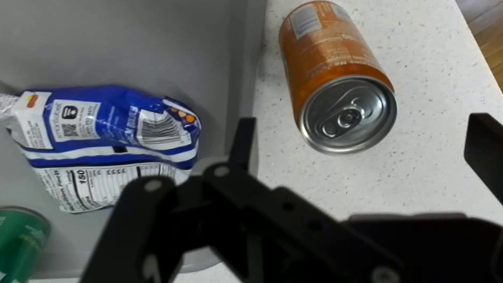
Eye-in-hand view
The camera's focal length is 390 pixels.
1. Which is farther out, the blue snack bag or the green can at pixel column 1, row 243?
the green can
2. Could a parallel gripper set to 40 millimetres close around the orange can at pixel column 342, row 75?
no
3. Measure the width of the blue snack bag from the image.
about 124 millimetres
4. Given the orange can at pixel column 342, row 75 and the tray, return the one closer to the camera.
the orange can
